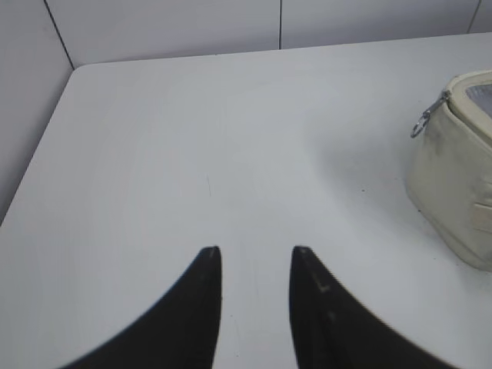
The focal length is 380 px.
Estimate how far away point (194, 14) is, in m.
0.677
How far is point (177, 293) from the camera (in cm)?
8.8
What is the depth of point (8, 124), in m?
0.521
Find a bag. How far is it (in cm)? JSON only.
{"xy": [450, 176], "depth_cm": 36.5}
